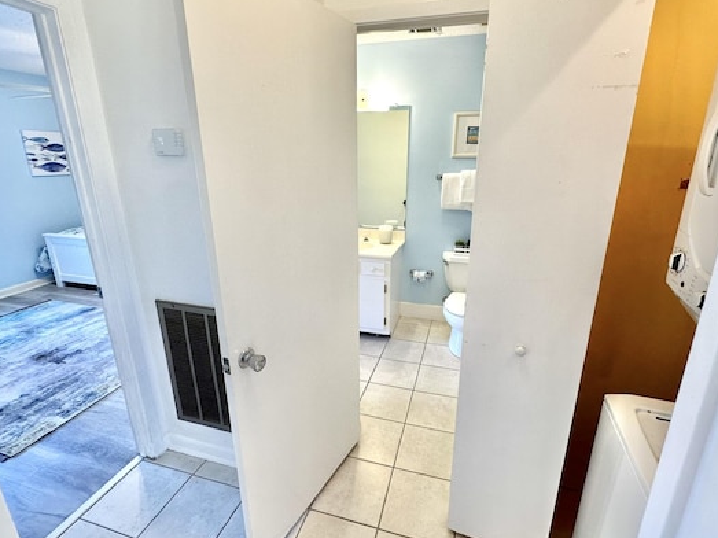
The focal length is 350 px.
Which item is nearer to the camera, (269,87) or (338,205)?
(269,87)

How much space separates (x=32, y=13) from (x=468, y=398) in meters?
2.04

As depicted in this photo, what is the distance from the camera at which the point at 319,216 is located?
1.33 metres

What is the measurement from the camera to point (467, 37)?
2.40m

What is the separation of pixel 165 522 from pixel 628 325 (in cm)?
203

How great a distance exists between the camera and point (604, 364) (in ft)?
4.49

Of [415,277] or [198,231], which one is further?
[415,277]

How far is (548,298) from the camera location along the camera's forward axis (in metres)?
1.01

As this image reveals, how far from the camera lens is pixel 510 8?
0.85 meters

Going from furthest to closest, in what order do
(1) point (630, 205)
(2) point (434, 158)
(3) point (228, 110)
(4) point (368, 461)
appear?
(2) point (434, 158), (4) point (368, 461), (1) point (630, 205), (3) point (228, 110)

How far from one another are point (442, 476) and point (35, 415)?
7.69ft

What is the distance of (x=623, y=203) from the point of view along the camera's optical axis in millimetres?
1193

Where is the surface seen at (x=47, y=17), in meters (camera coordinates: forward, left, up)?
(1.24, 1.09, 0.89)

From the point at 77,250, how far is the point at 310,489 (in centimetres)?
396

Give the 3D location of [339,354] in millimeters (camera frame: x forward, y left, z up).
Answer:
(1634, 82, -388)

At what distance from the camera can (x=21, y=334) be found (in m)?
3.12

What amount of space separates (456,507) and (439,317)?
1.83 m

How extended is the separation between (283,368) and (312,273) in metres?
0.35

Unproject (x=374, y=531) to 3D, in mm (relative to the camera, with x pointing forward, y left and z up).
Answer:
(1473, -68, -1066)

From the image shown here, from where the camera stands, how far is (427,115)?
263 centimetres

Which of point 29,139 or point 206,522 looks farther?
point 29,139

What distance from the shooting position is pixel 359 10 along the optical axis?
1315mm

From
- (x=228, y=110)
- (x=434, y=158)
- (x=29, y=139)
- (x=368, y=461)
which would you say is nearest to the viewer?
(x=228, y=110)
